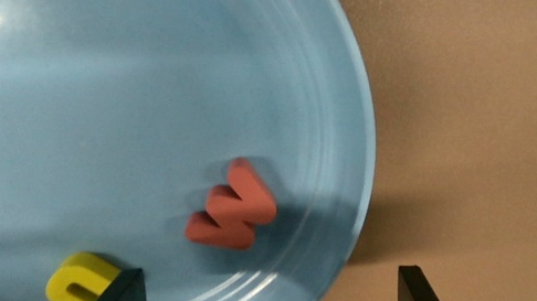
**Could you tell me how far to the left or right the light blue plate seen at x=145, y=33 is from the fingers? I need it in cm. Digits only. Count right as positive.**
-4.0

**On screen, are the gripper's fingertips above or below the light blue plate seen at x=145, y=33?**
below

